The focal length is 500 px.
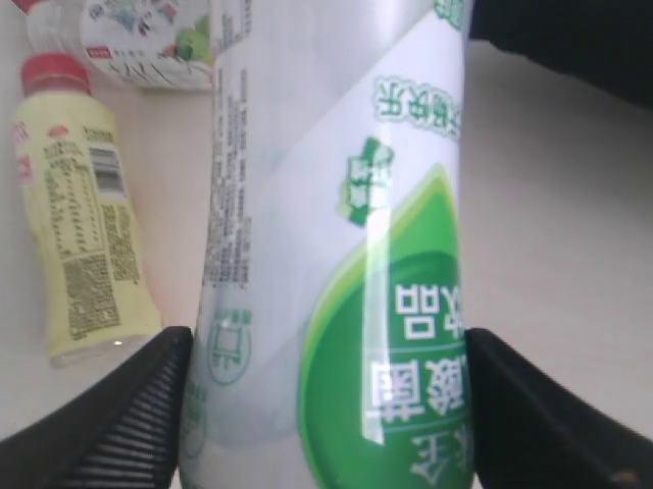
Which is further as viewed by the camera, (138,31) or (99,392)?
(138,31)

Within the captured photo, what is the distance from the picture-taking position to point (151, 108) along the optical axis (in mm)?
358

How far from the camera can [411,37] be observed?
94 mm

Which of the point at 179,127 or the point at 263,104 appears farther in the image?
the point at 179,127

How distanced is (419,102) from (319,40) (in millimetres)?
21

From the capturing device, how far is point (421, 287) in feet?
0.294

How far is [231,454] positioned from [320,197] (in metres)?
0.047

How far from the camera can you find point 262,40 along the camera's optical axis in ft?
0.311

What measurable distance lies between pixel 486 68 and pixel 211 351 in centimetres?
27.4

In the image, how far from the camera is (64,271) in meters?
0.279

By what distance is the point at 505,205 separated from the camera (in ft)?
0.957

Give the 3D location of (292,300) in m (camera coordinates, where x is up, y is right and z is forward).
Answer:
(-0.013, -0.006, 0.087)

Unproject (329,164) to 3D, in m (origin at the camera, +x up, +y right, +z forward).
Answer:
(0.011, 0.001, 0.089)

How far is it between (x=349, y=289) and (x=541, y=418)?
3.7 cm

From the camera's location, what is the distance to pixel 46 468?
0.064m

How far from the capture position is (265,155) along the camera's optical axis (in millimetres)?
93

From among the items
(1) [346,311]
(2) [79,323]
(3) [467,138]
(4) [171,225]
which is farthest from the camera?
(4) [171,225]

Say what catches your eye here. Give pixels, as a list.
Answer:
- clear white-capped bottle (337, 234)
